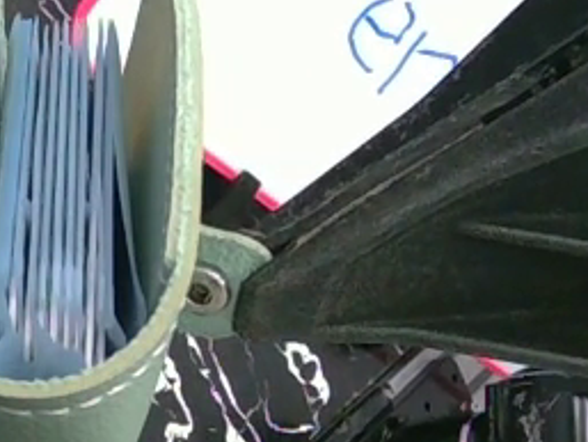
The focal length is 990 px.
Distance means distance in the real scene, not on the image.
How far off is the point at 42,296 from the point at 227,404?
16.85 inches

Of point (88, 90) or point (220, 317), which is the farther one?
point (220, 317)

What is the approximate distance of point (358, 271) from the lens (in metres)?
0.16

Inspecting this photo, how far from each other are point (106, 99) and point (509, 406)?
44.9 centimetres

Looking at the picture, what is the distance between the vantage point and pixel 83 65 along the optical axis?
11.9 cm

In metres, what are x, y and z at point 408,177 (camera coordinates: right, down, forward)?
(0.016, -0.006, 0.158)

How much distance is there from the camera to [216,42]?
487mm

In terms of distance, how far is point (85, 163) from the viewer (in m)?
0.11

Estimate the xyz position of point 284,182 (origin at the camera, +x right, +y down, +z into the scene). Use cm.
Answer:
(-0.7, -2.0, 54.0)

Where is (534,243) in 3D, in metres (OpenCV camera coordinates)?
(0.036, 0.004, 0.166)

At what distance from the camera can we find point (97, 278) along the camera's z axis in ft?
0.32

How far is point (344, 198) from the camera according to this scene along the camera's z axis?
16.0 cm

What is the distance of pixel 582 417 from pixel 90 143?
440mm

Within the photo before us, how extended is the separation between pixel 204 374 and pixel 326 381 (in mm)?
99

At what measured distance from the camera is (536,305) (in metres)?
0.18

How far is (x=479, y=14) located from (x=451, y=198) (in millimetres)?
402

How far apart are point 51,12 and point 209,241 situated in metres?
0.37

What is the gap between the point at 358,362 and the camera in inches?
24.03

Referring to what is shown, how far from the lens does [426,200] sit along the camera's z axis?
0.15m
